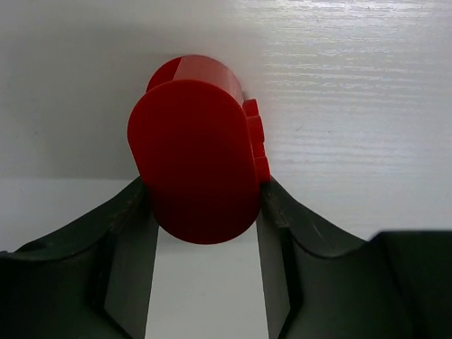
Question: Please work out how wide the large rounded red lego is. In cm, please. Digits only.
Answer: 4.4

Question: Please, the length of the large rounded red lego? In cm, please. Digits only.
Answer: 7.0

